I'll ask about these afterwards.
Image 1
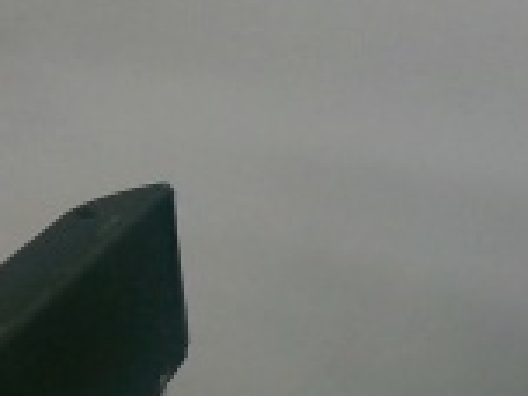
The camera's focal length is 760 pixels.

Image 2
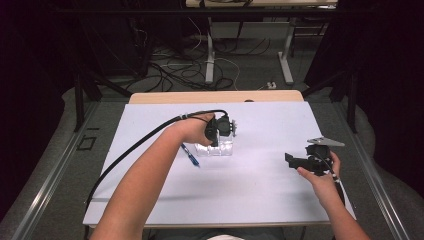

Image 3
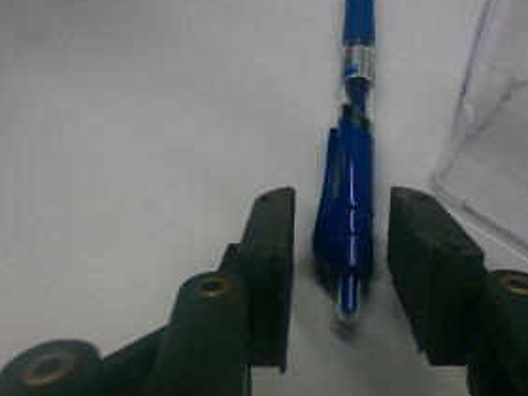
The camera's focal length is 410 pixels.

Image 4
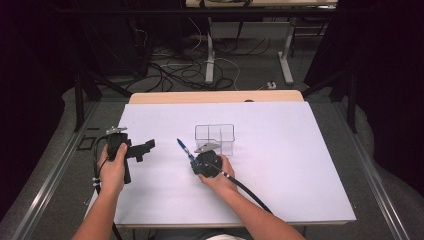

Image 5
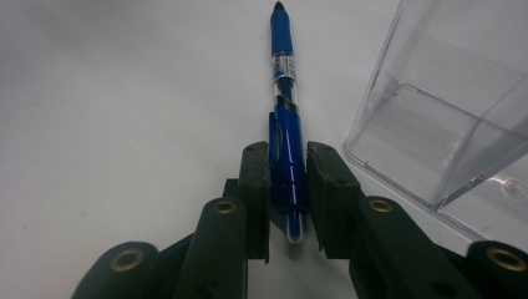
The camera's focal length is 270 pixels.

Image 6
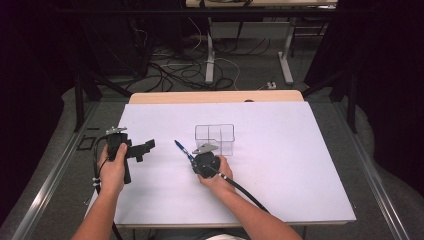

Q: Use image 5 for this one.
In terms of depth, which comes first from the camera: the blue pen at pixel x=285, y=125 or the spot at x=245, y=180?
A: The spot at x=245, y=180
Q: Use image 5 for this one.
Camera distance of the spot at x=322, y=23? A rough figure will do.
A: 168 mm
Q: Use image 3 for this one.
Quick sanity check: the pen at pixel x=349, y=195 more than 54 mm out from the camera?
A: Yep
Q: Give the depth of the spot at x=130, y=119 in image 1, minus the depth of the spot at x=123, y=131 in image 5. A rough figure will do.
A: 92 mm
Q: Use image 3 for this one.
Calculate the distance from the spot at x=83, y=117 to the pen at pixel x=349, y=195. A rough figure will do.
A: 109 mm
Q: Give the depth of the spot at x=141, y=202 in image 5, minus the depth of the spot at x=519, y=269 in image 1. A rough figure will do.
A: -56 mm
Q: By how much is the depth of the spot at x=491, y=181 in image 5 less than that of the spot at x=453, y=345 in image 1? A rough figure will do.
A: 53 mm
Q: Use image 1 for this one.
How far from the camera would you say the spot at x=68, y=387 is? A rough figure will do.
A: 78 mm
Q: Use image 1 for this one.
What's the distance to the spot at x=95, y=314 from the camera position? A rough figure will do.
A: 81 mm
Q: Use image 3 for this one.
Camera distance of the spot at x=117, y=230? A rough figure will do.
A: 129 mm
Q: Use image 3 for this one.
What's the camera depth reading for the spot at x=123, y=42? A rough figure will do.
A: 176 mm
